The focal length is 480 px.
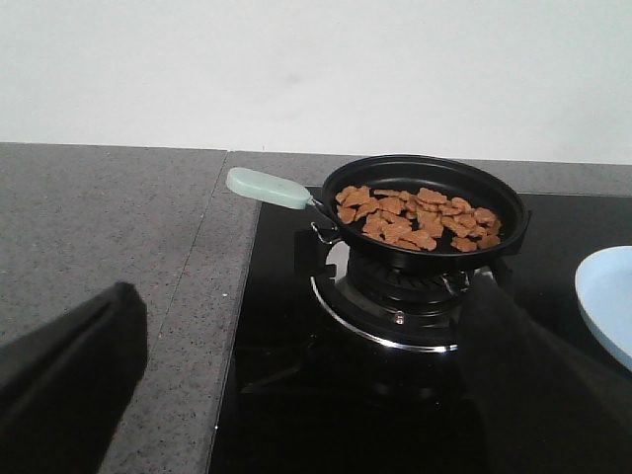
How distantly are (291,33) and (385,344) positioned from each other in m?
0.39

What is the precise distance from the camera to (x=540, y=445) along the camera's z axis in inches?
3.06

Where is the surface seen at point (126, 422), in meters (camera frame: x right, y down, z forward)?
(-0.124, 0.135, 0.319)

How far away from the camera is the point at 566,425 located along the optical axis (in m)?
0.07

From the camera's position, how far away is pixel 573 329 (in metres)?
0.40

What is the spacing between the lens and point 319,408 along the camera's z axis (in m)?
0.33

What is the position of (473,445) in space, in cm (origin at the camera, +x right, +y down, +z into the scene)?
(9.9, 14.7, 31.0)

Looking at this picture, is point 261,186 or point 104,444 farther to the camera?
point 261,186

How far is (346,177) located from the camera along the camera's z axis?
1.469 ft

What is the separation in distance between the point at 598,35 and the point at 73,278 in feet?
2.11

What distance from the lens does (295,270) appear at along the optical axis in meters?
0.41

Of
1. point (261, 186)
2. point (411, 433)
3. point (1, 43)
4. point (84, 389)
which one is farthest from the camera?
point (1, 43)

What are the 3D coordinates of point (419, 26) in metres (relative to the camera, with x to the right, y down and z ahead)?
(0.123, -0.226, 0.584)

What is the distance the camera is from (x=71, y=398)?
7.6 cm

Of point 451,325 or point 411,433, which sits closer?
point 411,433

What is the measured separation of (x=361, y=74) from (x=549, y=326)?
0.37 meters

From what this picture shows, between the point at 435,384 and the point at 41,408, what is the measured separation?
0.32 m

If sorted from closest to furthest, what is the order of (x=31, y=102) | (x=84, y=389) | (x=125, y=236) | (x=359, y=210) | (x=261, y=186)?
1. (x=84, y=389)
2. (x=261, y=186)
3. (x=359, y=210)
4. (x=125, y=236)
5. (x=31, y=102)

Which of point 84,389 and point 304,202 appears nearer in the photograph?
point 84,389

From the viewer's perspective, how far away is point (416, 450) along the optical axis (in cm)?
30.6

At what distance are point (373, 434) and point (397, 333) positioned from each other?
0.262ft

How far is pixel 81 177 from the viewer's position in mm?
592

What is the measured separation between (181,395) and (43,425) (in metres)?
0.29
